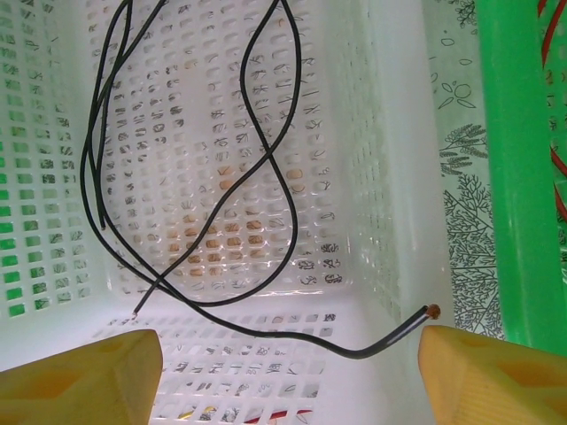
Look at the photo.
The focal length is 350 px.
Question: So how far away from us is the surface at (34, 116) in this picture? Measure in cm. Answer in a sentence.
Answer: The camera is separated from the surface at (34, 116) by 23.5 cm.

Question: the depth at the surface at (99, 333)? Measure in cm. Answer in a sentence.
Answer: The picture puts the surface at (99, 333) at a depth of 22.9 cm.

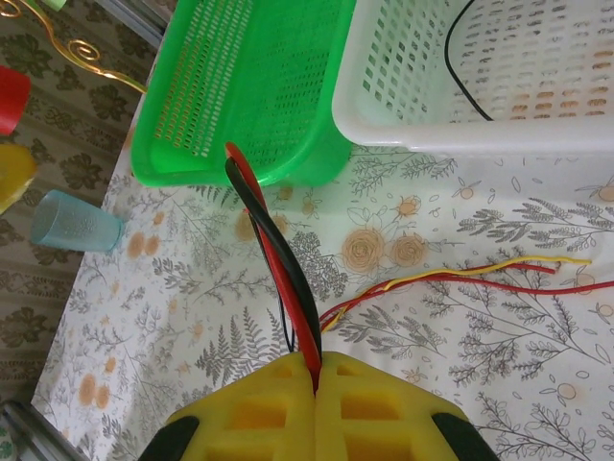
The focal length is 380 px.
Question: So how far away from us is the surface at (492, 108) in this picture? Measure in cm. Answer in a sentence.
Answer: The camera is separated from the surface at (492, 108) by 29.7 cm.

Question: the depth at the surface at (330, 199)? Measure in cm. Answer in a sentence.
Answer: The picture puts the surface at (330, 199) at a depth of 36.7 cm.

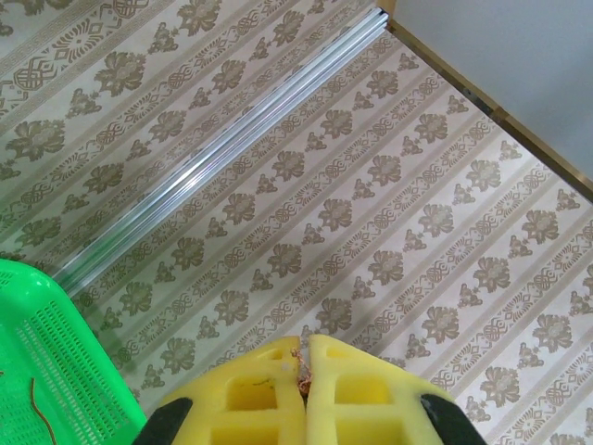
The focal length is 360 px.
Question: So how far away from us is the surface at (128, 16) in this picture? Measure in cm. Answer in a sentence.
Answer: The camera is separated from the surface at (128, 16) by 41.7 cm.

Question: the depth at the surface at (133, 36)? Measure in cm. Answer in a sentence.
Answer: The picture puts the surface at (133, 36) at a depth of 44.2 cm.

